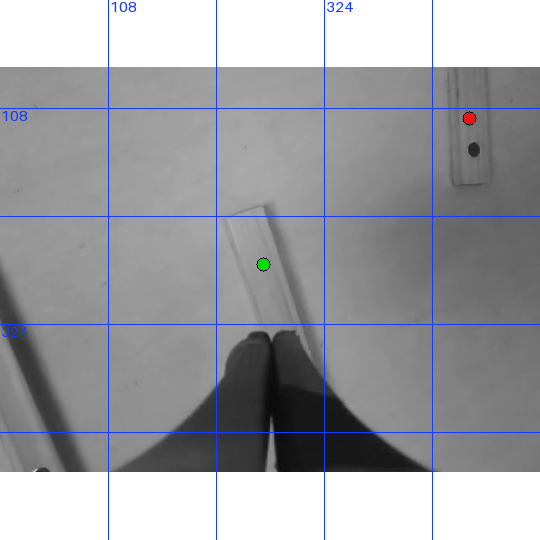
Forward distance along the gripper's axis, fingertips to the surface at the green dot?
around 7.9 cm
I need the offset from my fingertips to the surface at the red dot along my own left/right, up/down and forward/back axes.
right by 10.0 cm, up by 6.0 cm, forward by 12.0 cm
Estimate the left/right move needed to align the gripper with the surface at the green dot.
left by 0.4 cm
